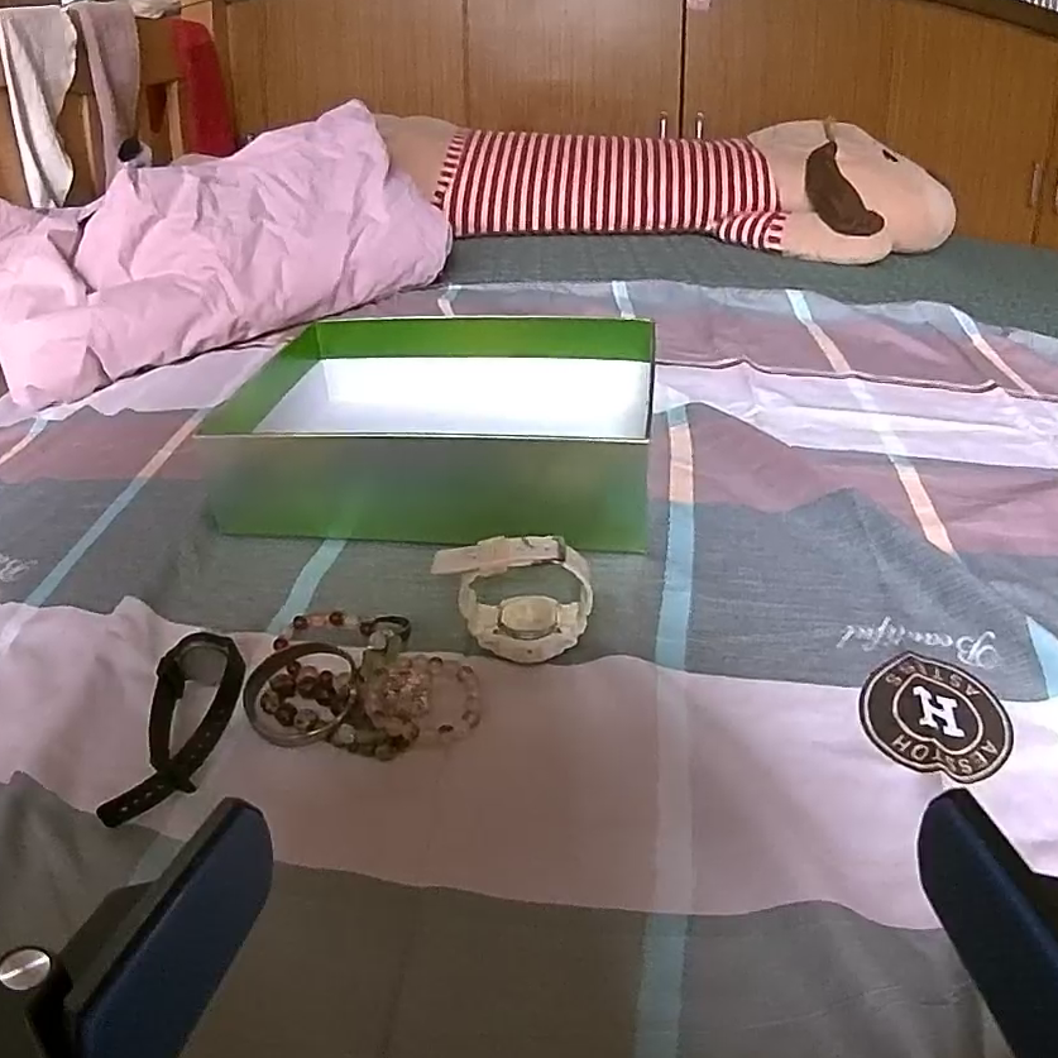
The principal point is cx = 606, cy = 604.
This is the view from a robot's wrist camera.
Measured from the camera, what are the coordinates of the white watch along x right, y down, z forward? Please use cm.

-3.3, 2.2, 37.3

